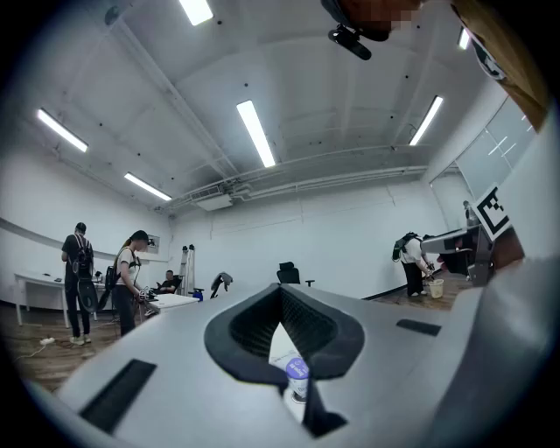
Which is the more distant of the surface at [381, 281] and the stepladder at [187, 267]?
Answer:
The stepladder at [187, 267]
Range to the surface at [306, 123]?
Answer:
7.4 feet
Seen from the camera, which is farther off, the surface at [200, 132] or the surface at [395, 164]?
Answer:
The surface at [395, 164]
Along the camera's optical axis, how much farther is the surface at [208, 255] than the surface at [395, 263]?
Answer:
3.2 feet
